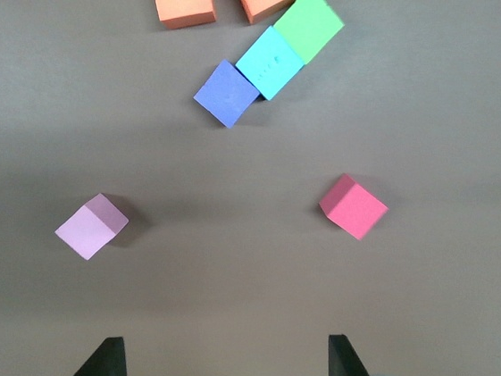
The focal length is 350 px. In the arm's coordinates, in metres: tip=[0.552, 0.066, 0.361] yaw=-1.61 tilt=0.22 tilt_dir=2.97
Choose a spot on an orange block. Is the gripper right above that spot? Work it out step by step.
Orange block: at (178, 13)
Spot straight below the gripper: (247, 174)
Gap right in the picture ≈ -0.075 m
Gap up in the picture ≈ 0.200 m
Picture right, in the arm's axes = (cos(yaw), sin(yaw)) = (cos(-1.61), sin(-1.61)) = (-0.039, -0.999)
Picture up, in the arm's axes = (-sin(yaw), cos(yaw)) = (0.999, -0.039)
Move = gap right · picture right + gap up · picture up = -0.075 · (-0.039, -0.999) + 0.200 · (0.999, -0.039) = (0.203, 0.067) m
Target = tip + move = (0.552, 0.066) + (0.203, 0.067) = (0.755, 0.133) m
Length of the move = √(0.203² + 0.067²) = 0.214 m
Lined up (within 0.02 m)? 0.214 ≥ 0.02, so no
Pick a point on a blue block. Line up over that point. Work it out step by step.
Blue block: at (227, 94)
Spot straight below the gripper: (247, 174)
Gap right in the picture ≈ -0.022 m
Gap up in the picture ≈ 0.112 m
Picture right, in the arm's axes = (cos(yaw), sin(yaw)) = (cos(-1.61), sin(-1.61)) = (-0.039, -0.999)
Picture up, in the arm's axes = (-sin(yaw), cos(yaw)) = (0.999, -0.039)
Move = gap right · picture right + gap up · picture up = -0.022 · (-0.039, -0.999) + 0.112 · (0.999, -0.039) = (0.113, 0.018) m
Target = tip + move = (0.552, 0.066) + (0.113, 0.018) = (0.665, 0.084) m
Length of the move = √(0.113² + 0.018²) = 0.114 m
Lined up before moving (within 0.02 m)? 0.114 ≥ 0.02, so no
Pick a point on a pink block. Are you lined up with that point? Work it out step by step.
Pink block: at (348, 204)
Spot straight below the gripper: (247, 174)
Gap right in the picture ≈ 0.137 m
Gap up in the picture ≈ -0.030 m
Picture right, in the arm's axes = (cos(yaw), sin(yaw)) = (cos(-1.61), sin(-1.61)) = (-0.039, -0.999)
Picture up, in the arm's axes = (-sin(yaw), cos(yaw)) = (0.999, -0.039)
Move = gap right · picture right + gap up · picture up = 0.137 · (-0.039, -0.999) + (-0.030) · (0.999, -0.039) = (-0.035, -0.136) m
Target = tip + move = (0.552, 0.066) + (-0.035, -0.136) = (0.517, -0.070) m
Length of the move = √((-0.035)² + (-0.136)²) = 0.140 m
Lined up (within 0.02 m)? 0.140 ≥ 0.02, so no
